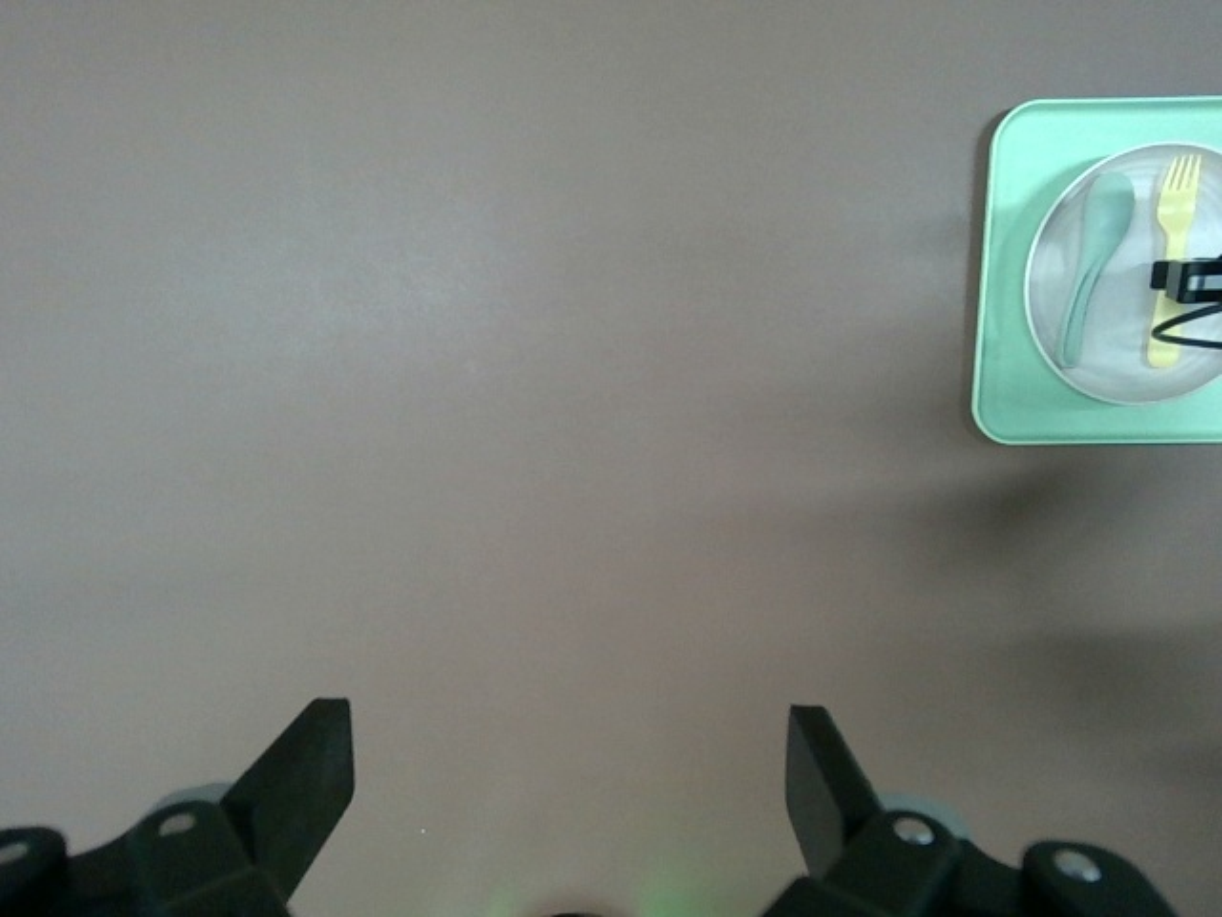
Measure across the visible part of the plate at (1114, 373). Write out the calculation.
Physical span ≈ 19.3 cm
Edges: (1123, 151), (1123, 404)
Apparent span = 404 - 151 = 253 px
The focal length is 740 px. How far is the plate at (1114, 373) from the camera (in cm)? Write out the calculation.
Depth = focal length * physical span / apparent span = 740 * 19.3 / 253 = 56.5 cm
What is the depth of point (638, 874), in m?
0.689
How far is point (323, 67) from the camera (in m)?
0.573
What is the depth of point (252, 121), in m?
0.581
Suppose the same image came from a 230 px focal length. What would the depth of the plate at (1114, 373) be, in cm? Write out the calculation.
Depth = focal length * physical span / apparent span = 230 * 19.3 / 253 = 17.5 cm
